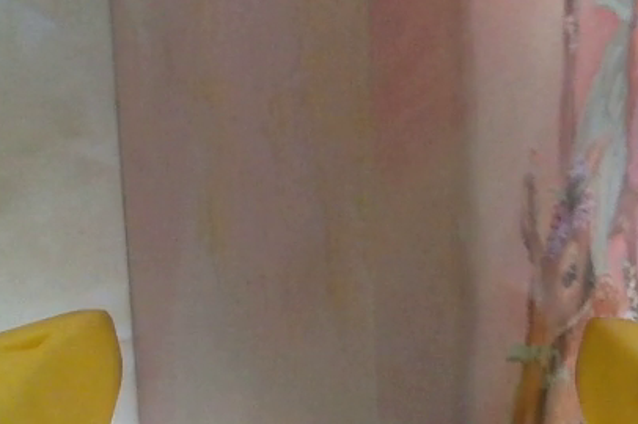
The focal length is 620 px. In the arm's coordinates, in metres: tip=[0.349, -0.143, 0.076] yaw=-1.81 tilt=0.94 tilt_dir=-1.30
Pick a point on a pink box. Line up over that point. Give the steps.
Pink box: at (480, 132)
Spot straight below the gripper: (253, 313)
Gap right in the image ≈ -0.005 m, ignoring height (the point only appears right of the landing spot because of the viewpoint)
Gap up in the image ≈ 0.034 m
Image right, in the arm's axes = (cos(yaw), sin(yaw)) = (cos(-1.81), sin(-1.81)) = (-0.237, -0.972)
Image up, in the arm's axes = (-sin(yaw), cos(yaw)) = (0.972, -0.237)
Move = gap right · image right + gap up · image up = -0.005 · (-0.237, -0.972) + 0.034 · (0.972, -0.237) = (0.034, -0.003) m
Target = tip + move = (0.349, -0.143) + (0.034, -0.003) = (0.383, -0.146) m
Distance to move = √(0.034² + (-0.003)²) = 0.034 m
Already lined up (within 0.02 m)? 0.034 ≥ 0.02, so no
